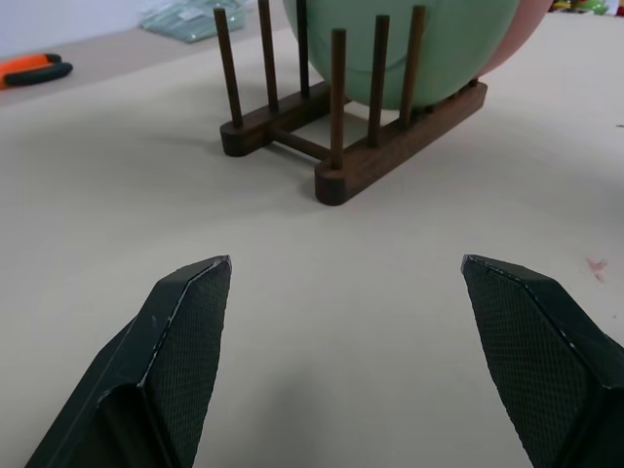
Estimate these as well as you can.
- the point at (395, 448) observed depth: 122 millimetres
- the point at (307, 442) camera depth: 126 millimetres
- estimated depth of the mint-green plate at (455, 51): 238 millimetres
